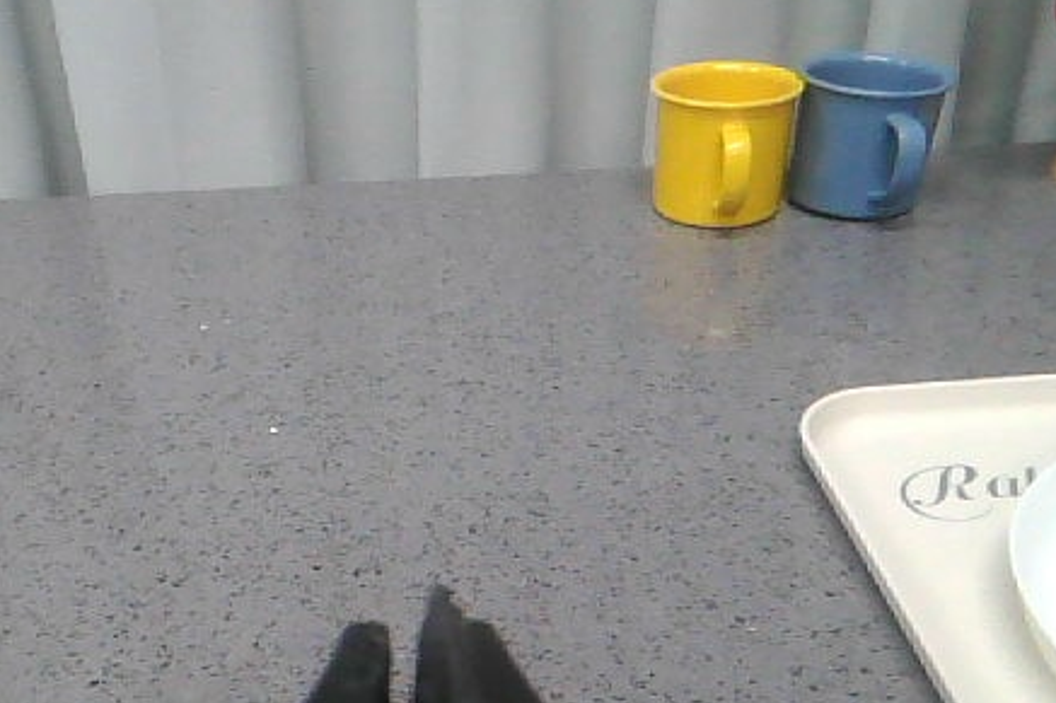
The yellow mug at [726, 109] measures 6.8 cm across.
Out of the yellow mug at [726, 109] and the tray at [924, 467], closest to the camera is the tray.
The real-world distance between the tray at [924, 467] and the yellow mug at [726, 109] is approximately 23.6 cm.
